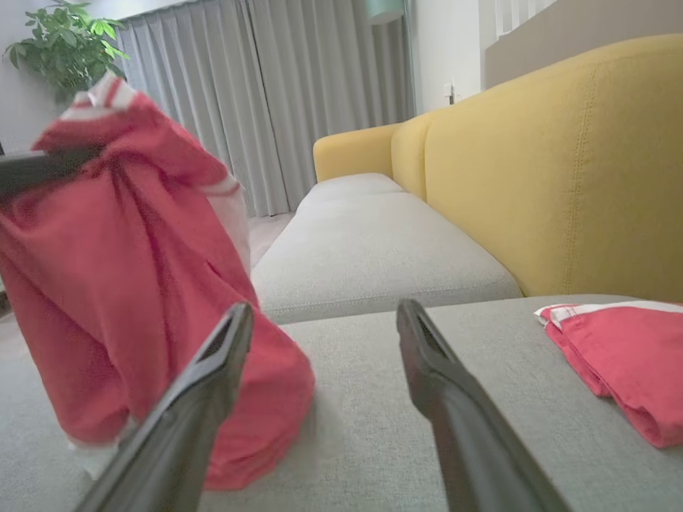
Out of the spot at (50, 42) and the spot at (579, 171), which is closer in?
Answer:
the spot at (579, 171)
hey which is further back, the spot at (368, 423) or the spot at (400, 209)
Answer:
the spot at (400, 209)
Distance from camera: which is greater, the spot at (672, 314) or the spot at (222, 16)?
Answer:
the spot at (222, 16)
